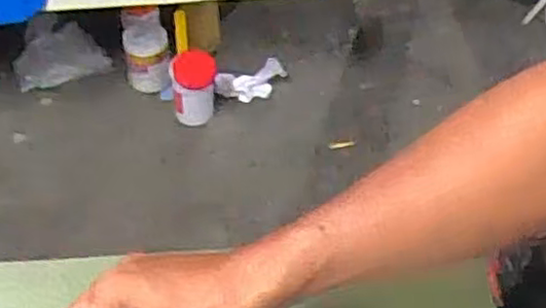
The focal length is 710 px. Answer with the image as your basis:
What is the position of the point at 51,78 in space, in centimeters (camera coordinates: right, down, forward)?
(-48.3, -16.4, 155.6)

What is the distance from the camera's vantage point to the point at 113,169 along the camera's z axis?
150.9cm

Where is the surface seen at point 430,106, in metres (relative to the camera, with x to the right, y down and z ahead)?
(0.399, -0.120, 1.783)

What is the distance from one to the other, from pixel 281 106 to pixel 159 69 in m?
0.323

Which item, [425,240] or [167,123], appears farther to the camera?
[167,123]

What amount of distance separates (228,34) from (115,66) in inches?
10.16

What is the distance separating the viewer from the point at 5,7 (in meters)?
1.389

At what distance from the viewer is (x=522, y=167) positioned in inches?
14.72

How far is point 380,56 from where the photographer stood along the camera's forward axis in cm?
177.2

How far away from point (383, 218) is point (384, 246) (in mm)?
17

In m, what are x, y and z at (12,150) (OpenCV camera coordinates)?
(-0.553, -0.006, 1.516)

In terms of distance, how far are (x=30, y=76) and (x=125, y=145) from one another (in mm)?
251

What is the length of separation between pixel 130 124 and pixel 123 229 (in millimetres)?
247

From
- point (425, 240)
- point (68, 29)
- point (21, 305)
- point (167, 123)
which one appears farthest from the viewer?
point (167, 123)

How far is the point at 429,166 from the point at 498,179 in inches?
1.47

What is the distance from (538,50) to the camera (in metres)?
1.954

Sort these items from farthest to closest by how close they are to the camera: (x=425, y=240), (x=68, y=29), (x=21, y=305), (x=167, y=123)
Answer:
(x=167, y=123)
(x=68, y=29)
(x=21, y=305)
(x=425, y=240)

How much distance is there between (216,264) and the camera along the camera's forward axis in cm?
40.4

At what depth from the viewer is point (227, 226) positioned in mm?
1576

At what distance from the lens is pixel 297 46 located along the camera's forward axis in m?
1.638

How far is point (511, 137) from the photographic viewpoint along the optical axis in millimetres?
372

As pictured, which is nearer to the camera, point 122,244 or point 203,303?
point 203,303

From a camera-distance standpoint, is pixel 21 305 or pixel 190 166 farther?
pixel 190 166
